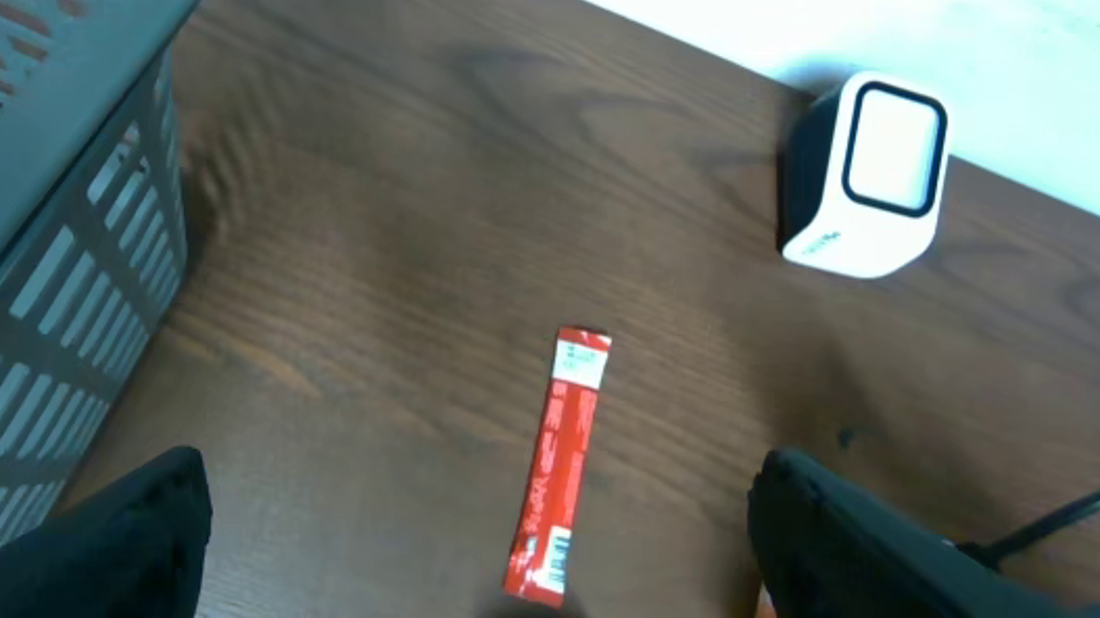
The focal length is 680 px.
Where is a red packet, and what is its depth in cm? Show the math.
Position in the image: (537, 568)
Edges: (532, 461), (581, 470)
Apparent size = √((581 - 532)² + (470 - 461)²) = 50 px
Real size ≈ 3.0 cm
Distance from the camera = focal length × real size / apparent size = 680 × 3.0 / 50 = 40.8 cm
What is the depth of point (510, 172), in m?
0.468
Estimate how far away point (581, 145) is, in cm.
48.9
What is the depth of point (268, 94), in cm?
44.6
